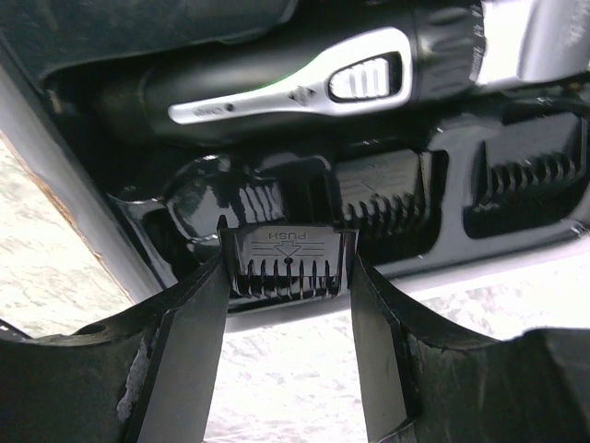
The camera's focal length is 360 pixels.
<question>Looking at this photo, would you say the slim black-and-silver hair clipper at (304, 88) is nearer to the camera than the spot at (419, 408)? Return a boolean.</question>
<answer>false</answer>
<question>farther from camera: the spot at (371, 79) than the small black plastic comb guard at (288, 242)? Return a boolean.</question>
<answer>false</answer>
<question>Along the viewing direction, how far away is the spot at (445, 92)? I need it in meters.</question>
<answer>It's about 0.116 m away.</answer>
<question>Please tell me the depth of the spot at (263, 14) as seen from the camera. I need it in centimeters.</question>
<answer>Depth: 9.4 cm.</answer>
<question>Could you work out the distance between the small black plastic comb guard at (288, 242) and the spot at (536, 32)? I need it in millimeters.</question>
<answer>Close to 103 mm.</answer>
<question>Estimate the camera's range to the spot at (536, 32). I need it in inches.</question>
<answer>Close to 4.4 in.</answer>
